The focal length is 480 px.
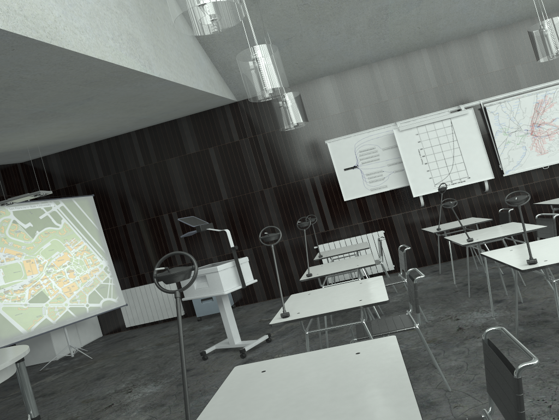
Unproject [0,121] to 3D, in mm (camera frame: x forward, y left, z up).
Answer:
(4415, 2547, 804)

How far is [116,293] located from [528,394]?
6.20 meters

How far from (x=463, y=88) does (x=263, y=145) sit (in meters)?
3.20

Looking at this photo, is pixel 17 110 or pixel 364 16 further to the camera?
pixel 364 16

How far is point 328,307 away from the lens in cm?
287

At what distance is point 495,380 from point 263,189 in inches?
254

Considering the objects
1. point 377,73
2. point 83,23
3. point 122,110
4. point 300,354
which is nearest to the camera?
point 300,354

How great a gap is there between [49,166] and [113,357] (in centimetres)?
390

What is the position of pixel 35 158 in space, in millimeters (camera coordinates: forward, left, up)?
(8464, 4271, 892)

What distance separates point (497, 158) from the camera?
7303 millimetres

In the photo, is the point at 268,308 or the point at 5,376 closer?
the point at 5,376

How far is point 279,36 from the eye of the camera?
6614 millimetres

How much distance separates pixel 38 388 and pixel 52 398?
77 centimetres

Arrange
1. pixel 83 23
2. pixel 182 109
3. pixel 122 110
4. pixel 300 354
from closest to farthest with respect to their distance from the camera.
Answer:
pixel 300 354 → pixel 83 23 → pixel 122 110 → pixel 182 109

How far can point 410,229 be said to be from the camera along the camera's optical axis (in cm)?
751

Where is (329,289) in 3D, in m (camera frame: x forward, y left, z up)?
(3.50, -0.37, -0.57)

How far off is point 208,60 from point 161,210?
2729mm

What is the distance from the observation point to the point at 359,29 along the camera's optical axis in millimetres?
6792

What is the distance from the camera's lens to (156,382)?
4636mm

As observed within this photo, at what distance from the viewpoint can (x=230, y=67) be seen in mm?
7042

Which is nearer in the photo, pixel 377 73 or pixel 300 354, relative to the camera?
pixel 300 354

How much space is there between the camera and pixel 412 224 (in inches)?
295

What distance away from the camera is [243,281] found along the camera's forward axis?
4.90m
